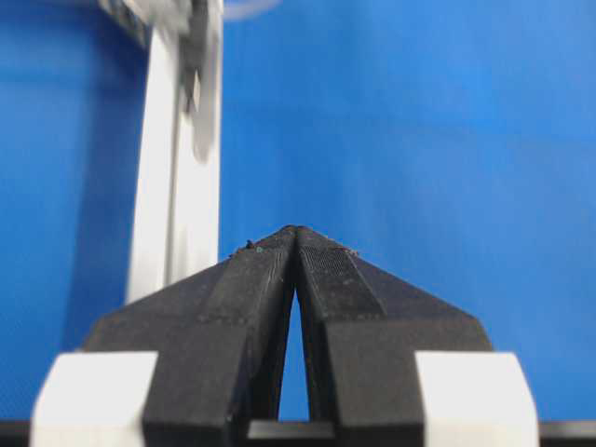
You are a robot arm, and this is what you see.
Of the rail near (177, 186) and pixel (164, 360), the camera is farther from the rail near (177, 186).
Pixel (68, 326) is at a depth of 19 cm.
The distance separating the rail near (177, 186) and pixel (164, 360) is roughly 15 cm.
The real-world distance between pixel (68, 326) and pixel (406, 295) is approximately 14 cm.
